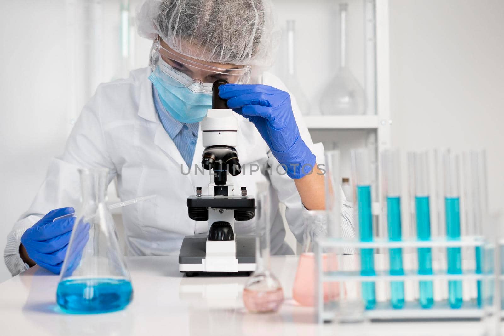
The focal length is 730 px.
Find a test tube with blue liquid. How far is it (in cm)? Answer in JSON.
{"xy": [364, 219], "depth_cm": 83.0}
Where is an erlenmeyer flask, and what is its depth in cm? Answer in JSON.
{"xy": [94, 255], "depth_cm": 92.5}
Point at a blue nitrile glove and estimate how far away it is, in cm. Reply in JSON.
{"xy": [272, 123], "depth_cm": 127.5}
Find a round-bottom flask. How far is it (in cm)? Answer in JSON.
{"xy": [263, 276], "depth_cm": 91.0}
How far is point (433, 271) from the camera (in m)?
0.831
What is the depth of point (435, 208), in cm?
83.4
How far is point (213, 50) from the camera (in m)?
1.284
